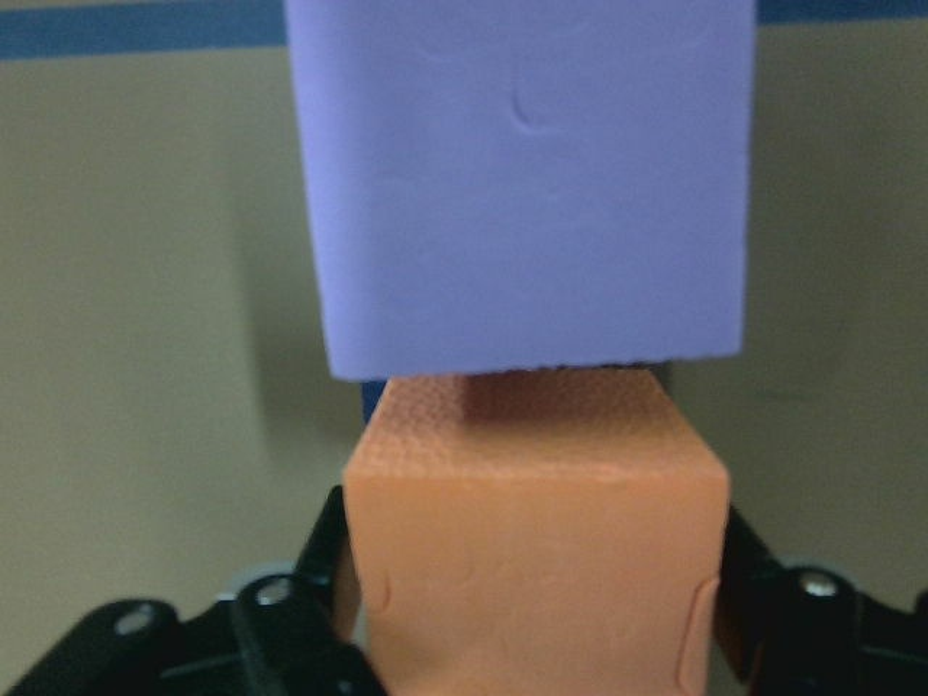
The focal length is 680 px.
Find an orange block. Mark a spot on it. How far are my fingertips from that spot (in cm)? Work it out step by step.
Where the fingertips would meet: pixel (524, 510), depth ≈ 15.9 cm
Orange block: pixel (537, 551), depth ≈ 10.7 cm
Ahead = object depth - fingertip depth = 10.7 - 15.9 = -5.2 cm
Right of the fingertips ≈ -0.2 cm
Down from the fingertips ≈ -0.6 cm
Straight-line distance = sqrt(ahead^2 + right^2 + down^2) = sqrt((-5.2)^2 + (-0.2)^2 + (-0.6)^2) = 5.2 cm
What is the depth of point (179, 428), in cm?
16.9
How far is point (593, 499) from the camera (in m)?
0.104
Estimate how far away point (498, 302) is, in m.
0.094
